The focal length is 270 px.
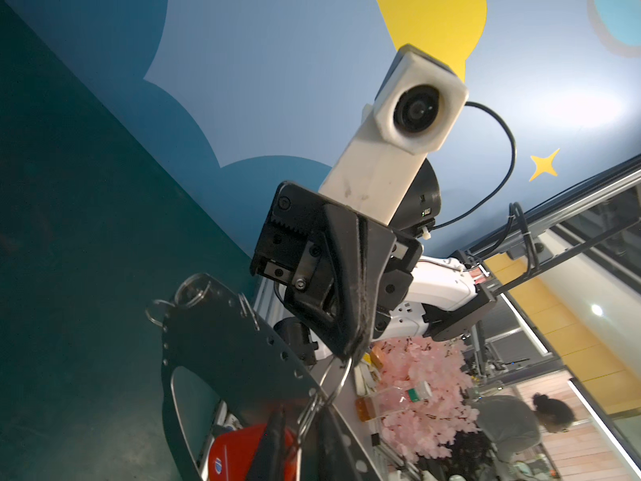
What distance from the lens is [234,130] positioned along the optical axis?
0.596m

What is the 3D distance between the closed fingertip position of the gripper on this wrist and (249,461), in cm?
3.6

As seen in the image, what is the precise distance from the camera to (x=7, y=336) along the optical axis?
0.792ft

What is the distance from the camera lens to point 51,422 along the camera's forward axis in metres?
0.234

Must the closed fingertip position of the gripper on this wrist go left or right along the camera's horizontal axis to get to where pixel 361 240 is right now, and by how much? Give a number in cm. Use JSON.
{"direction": "right", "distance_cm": 3.0}

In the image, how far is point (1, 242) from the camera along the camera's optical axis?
0.276 meters

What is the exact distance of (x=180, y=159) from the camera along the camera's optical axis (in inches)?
24.13

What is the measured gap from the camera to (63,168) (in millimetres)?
384

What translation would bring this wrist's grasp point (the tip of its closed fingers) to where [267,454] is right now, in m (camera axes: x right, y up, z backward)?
(-0.006, 0.006, 0.022)

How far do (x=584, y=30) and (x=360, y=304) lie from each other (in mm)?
717

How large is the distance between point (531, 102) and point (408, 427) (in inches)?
34.28

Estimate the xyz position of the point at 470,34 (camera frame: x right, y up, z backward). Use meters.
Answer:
(0.265, 0.341, -0.543)

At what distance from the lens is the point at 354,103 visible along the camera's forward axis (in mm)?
586

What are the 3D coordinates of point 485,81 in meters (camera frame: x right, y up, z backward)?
(0.315, 0.282, -0.579)

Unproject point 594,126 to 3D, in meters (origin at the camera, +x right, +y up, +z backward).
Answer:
(0.559, 0.215, -0.627)

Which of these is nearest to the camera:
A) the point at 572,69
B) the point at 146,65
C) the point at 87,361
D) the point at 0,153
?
the point at 87,361

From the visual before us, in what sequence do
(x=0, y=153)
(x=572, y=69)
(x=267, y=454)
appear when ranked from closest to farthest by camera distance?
(x=267, y=454) < (x=0, y=153) < (x=572, y=69)

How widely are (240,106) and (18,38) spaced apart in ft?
1.185

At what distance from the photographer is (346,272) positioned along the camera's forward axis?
5.03 inches

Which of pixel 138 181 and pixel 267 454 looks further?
pixel 138 181

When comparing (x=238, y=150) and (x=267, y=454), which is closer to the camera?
(x=267, y=454)

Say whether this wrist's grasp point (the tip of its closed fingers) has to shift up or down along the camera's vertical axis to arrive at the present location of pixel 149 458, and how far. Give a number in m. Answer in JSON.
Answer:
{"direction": "down", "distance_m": 0.185}

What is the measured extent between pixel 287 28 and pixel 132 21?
0.283 meters

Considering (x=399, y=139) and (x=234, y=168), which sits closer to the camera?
(x=399, y=139)

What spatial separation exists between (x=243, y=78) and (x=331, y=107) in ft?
0.608

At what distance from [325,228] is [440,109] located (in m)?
0.075

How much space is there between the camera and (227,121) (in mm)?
589
